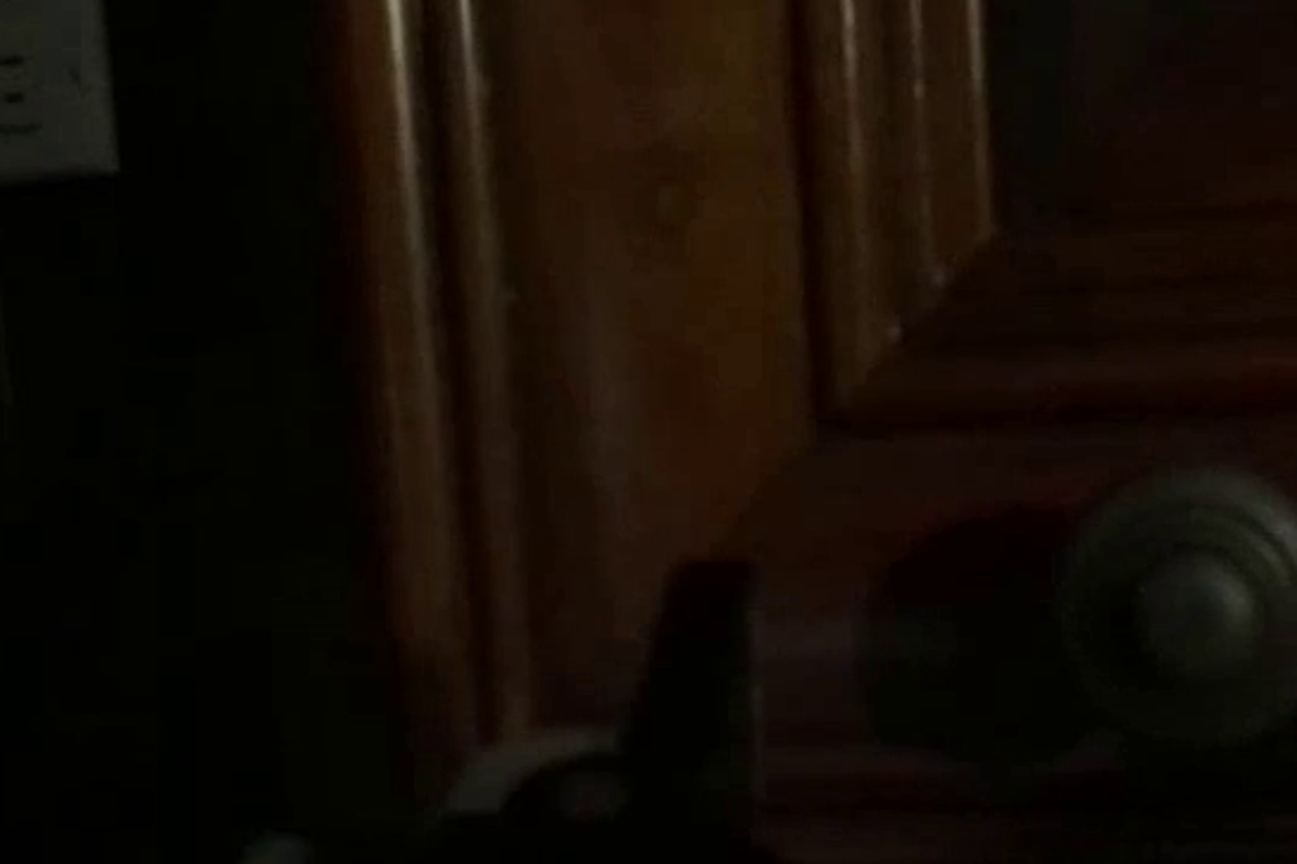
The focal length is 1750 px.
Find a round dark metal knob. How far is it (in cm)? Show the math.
Position in the image: (1193, 567)
Opposite edges: (1199, 470), (1199, 746)
Span in the image = 746 - 470 = 276 px
Real span ~ 2.7 cm
Depth = focal length * real span / span in the image = 1750 * 2.7 / 276 = 17.1 cm
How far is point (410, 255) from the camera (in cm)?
19.8
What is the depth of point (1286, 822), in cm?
19.4
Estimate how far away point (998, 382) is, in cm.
19.4
